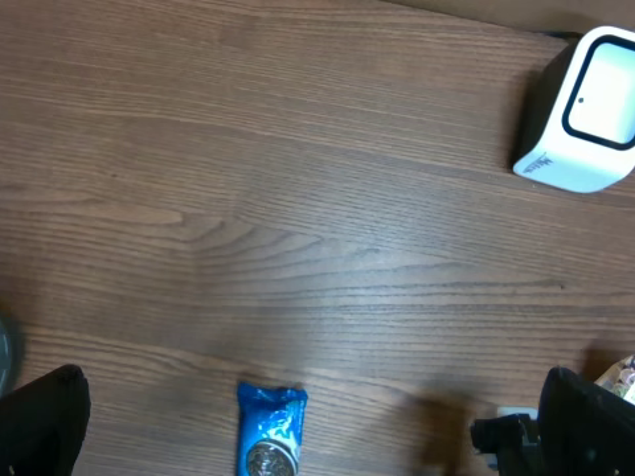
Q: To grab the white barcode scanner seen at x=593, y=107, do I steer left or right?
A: right
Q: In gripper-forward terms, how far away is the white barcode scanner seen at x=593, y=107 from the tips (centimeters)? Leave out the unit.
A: 30.7
